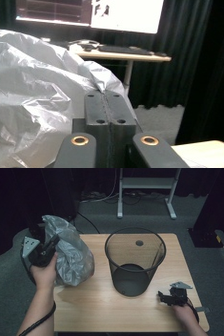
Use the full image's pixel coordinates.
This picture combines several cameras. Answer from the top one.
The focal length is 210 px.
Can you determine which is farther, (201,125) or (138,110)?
(138,110)

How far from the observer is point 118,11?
1806 millimetres

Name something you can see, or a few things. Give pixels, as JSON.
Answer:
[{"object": "grey plastic bag", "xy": [17, 106]}]

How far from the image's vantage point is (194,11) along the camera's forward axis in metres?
2.42

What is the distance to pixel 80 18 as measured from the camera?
1730 millimetres

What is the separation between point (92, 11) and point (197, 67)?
924mm

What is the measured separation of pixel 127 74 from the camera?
203.6cm

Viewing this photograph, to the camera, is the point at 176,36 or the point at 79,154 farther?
the point at 176,36

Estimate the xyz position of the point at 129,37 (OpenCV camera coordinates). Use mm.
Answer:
(161, -460, 2152)

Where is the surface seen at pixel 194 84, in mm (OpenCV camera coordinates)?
(562, 7, 1525)

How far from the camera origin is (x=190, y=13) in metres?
2.44

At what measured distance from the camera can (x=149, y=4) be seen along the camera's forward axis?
1819 mm

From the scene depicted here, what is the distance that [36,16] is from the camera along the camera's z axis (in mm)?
1572

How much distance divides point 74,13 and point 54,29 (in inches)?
10.07

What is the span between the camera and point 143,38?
7.312ft

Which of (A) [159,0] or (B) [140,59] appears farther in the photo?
(A) [159,0]

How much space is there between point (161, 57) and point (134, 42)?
55.0 cm

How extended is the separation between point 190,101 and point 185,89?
1.21m
